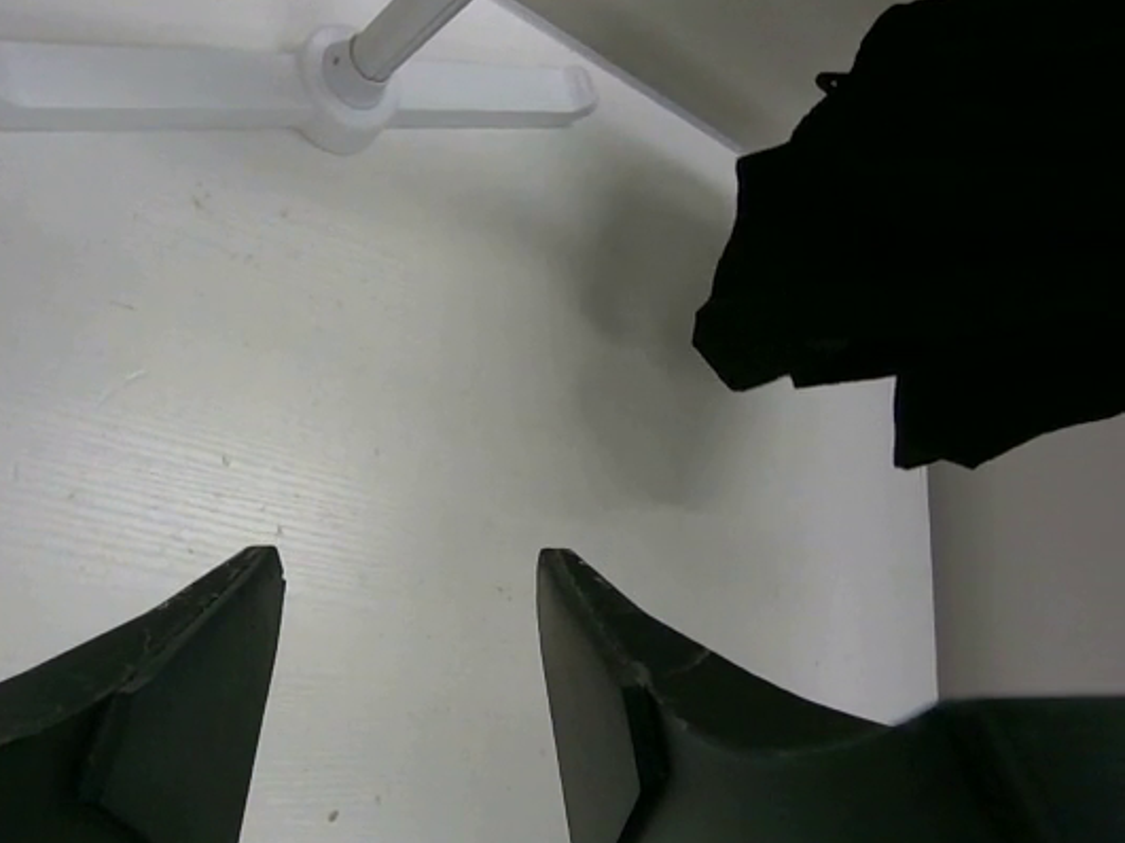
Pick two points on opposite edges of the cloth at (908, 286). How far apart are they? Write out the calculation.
True size ≈ 23.1 cm
Edges: (908, 5), (908, 467)
Apparent size = 467 - 5 = 462 px
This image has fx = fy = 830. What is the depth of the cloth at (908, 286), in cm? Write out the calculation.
Depth = focal length · true size / apparent size = 830 · 23.1 / 462 = 41.5 cm
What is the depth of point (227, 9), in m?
0.418
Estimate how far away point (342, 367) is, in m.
0.426
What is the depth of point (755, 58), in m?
0.589
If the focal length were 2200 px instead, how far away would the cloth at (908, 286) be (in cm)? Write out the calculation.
Depth = focal length · true size / apparent size = 2200 · 23.1 / 462 = 110.0 cm
